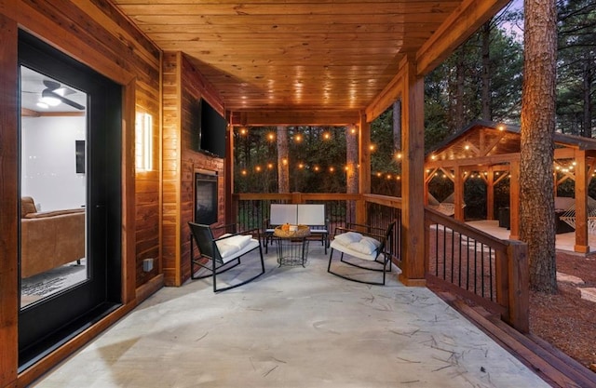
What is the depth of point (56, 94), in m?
2.382
